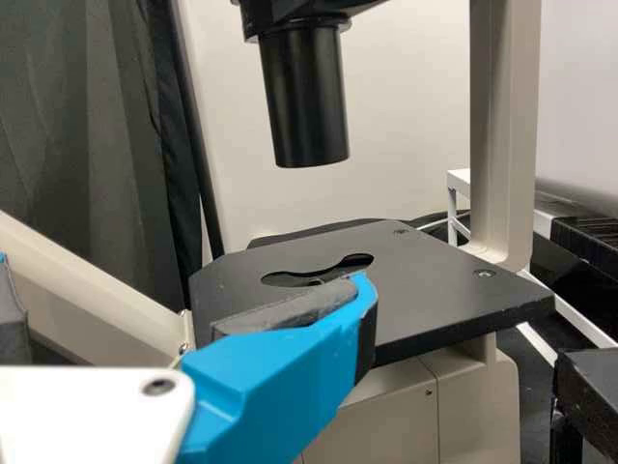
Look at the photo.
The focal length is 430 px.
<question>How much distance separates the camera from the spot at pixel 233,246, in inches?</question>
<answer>About 39.4 inches.</answer>
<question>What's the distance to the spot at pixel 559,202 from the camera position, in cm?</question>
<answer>Around 46.5 centimeters.</answer>
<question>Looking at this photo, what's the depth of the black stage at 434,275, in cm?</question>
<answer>Maybe 26.7 centimeters.</answer>
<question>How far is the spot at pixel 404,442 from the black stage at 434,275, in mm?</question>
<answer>104 millimeters</answer>
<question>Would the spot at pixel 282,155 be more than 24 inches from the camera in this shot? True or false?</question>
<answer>false</answer>
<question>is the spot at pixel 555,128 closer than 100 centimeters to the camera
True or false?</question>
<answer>true</answer>
